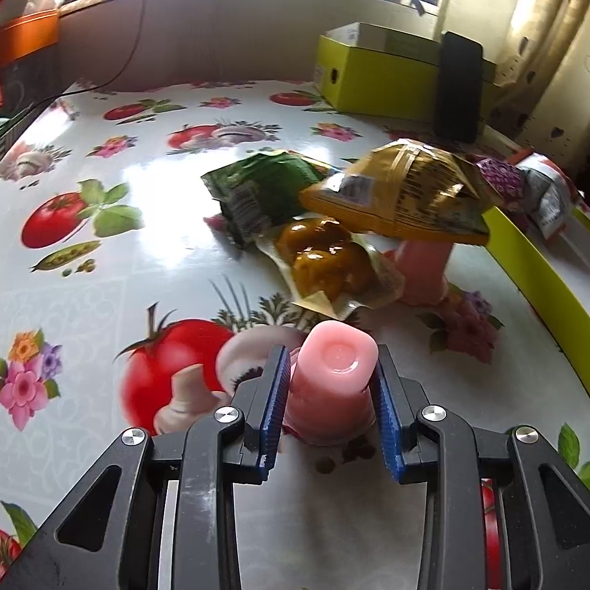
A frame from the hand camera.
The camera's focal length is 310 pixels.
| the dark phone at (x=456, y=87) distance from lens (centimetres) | 35.2 |
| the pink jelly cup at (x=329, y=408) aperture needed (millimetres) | 25 |
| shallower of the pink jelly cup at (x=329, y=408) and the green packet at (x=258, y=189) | pink jelly cup |
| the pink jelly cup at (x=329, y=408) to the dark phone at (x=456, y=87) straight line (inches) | 17.2 |
